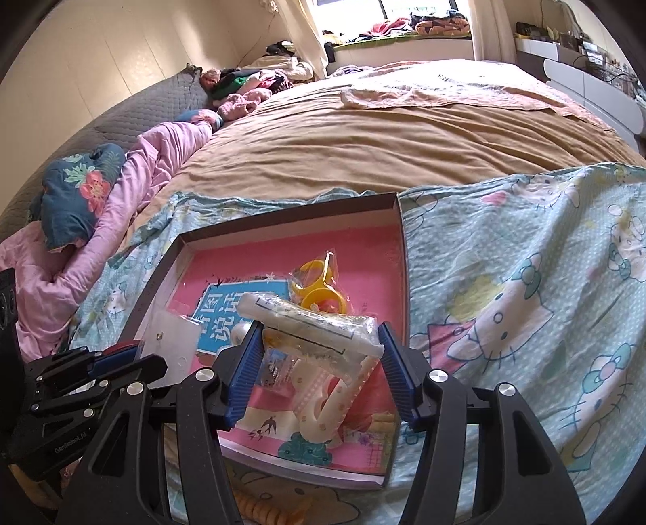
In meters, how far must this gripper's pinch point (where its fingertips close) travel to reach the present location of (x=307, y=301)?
0.065

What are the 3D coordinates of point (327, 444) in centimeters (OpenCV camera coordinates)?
(0.5, 11.6, 13.0)

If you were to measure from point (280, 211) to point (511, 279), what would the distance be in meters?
0.228

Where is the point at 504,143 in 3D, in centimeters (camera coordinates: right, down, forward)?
(28.8, -19.2, 27.3)

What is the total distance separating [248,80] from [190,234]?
1.795 meters

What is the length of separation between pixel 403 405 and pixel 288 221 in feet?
0.734

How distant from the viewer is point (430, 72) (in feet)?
2.305

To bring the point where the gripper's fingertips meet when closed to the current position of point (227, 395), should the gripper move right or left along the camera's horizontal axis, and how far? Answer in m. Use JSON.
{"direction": "left", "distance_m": 0.031}

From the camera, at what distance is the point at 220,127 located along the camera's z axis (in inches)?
47.04

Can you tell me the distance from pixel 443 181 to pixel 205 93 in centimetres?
212.8

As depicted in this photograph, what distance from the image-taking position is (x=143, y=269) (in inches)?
14.88

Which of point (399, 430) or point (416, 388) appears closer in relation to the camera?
point (416, 388)

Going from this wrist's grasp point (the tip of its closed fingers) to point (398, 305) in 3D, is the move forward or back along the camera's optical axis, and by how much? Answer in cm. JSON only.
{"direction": "forward", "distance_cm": 5.2}

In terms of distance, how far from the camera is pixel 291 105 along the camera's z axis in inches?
34.65

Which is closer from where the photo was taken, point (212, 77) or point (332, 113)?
point (332, 113)

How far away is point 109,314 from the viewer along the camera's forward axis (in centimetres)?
33.2

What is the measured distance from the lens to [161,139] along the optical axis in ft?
2.459

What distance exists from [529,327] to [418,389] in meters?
0.126

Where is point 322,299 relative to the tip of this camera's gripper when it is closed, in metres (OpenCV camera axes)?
(0.000, -0.011, 0.063)

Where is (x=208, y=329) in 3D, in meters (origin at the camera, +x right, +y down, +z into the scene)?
(-0.112, 0.064, 0.226)

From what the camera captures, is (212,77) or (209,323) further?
(212,77)

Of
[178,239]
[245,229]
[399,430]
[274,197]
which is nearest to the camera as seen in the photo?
[399,430]

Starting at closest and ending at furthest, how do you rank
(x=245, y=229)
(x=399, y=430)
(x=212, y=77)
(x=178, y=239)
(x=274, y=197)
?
(x=399, y=430)
(x=245, y=229)
(x=178, y=239)
(x=274, y=197)
(x=212, y=77)

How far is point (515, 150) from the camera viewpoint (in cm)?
25.1

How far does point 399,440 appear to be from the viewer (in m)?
0.119

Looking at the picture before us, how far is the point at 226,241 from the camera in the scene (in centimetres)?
30.5
